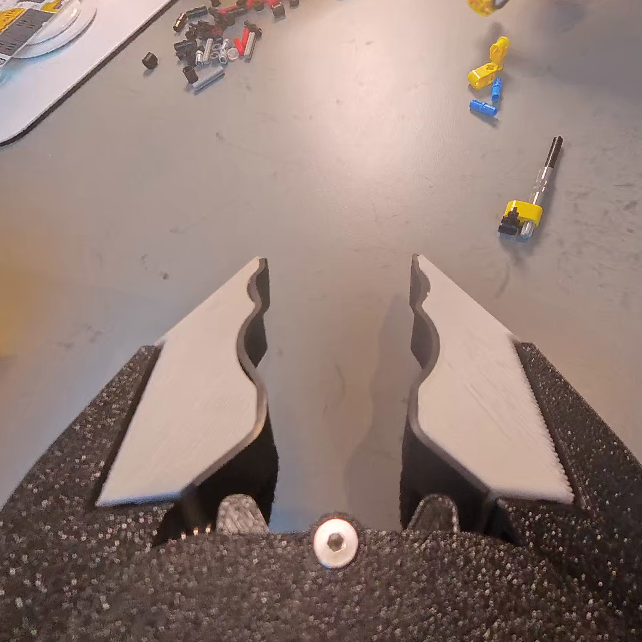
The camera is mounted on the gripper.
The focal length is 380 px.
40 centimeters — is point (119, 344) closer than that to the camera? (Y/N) Y
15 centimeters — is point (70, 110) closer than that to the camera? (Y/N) N
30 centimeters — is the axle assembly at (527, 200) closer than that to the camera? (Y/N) Y
